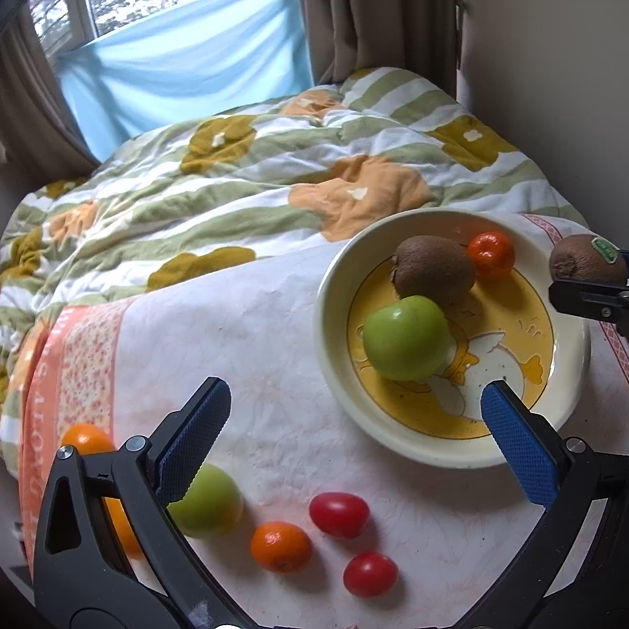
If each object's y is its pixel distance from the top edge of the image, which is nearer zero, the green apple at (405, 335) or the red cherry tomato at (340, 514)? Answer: the green apple
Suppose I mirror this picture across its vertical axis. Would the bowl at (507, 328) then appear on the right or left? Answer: left
